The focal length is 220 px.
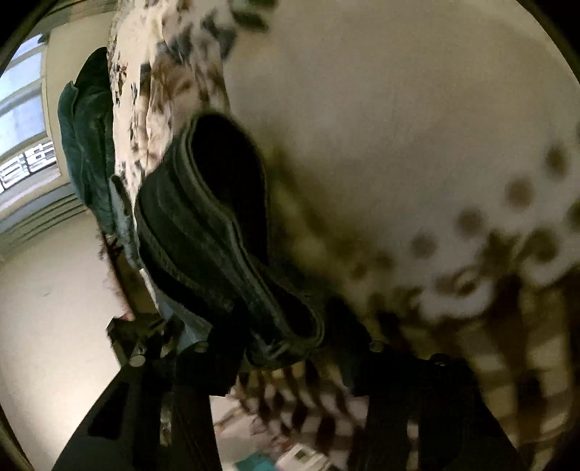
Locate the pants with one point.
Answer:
(87, 145)

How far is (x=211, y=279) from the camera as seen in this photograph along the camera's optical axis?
0.328 ft

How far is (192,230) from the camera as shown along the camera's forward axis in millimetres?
93

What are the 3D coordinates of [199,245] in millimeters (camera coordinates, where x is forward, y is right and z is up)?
(95, -41, -1)

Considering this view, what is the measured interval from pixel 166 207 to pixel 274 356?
0.286 ft

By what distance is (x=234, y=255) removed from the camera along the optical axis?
0.294 feet

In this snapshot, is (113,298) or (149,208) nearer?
(149,208)

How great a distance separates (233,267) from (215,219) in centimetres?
2.1

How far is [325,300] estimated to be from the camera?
0.111 meters

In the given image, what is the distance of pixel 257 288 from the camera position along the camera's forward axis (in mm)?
88

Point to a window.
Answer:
[22,120]

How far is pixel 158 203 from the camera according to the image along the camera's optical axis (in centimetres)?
9.6

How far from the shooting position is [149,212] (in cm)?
10.1

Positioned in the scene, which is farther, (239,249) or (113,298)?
(113,298)

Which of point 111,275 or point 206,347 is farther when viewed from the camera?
point 111,275

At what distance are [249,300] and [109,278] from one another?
222.8cm

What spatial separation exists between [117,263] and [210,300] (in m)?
2.106

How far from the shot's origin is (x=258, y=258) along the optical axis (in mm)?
94

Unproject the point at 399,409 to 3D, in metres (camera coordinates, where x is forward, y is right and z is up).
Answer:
(0.048, 0.034, -0.051)
